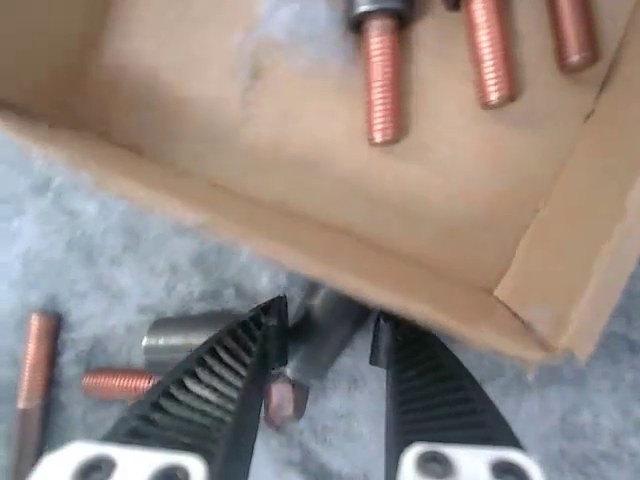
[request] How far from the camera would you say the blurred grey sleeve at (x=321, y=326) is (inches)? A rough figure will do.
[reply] 5 in
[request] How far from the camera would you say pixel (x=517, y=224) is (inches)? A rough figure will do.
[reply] 5 in
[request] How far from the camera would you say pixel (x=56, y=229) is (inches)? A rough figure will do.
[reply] 6 in
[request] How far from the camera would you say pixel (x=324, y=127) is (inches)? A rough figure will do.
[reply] 5 in
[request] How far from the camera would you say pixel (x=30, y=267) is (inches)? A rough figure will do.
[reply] 6 in
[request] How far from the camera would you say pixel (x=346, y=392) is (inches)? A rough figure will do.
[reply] 5 in
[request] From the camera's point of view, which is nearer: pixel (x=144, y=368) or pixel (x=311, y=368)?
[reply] Pixel (x=311, y=368)
